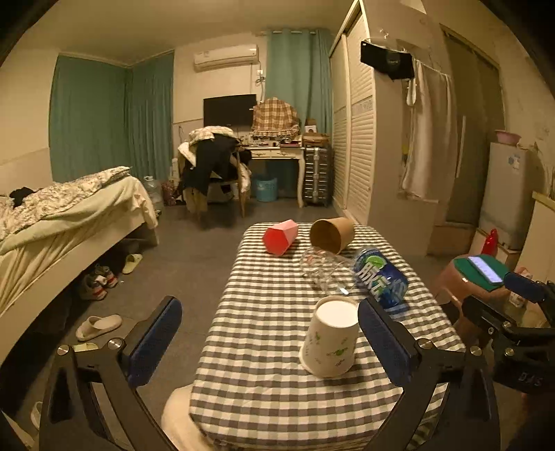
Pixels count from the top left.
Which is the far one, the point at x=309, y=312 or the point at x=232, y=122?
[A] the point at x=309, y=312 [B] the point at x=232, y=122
B
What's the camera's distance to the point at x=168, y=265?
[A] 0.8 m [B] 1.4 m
B
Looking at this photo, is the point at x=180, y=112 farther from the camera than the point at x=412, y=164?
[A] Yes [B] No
A
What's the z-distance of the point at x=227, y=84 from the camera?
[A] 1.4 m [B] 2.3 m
B
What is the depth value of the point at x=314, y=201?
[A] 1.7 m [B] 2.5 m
B
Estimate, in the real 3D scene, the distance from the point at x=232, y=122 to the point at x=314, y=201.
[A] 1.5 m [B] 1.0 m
A
